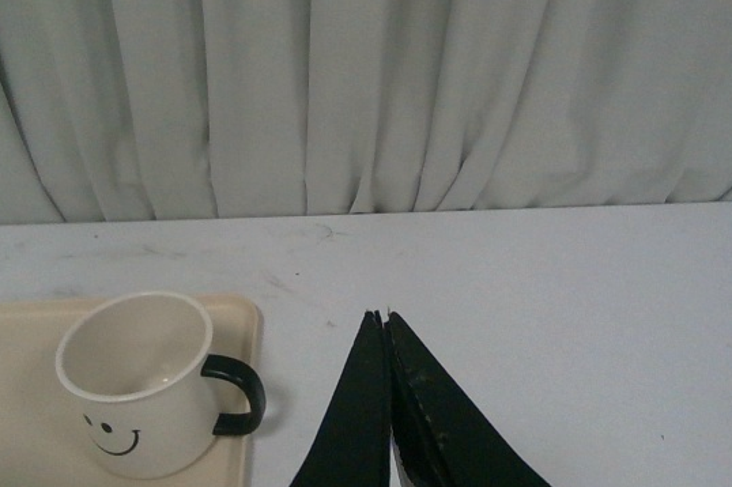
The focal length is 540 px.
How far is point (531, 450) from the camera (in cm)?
36.8
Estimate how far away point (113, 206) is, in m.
0.604
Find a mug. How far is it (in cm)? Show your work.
Location: (135, 361)
Opposite edges: (117, 298), (197, 457)
Size in pixels = √((197 − 117)² + (457 − 298)²) = 178 px
Actual size ≈ 11.8 cm
Depth = focal length × actual size ÷ size in pixels = 540 × 11.8 ÷ 178 = 35.8 cm
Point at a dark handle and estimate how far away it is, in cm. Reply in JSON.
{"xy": [223, 367], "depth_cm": 32.8}
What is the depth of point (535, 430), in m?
0.381
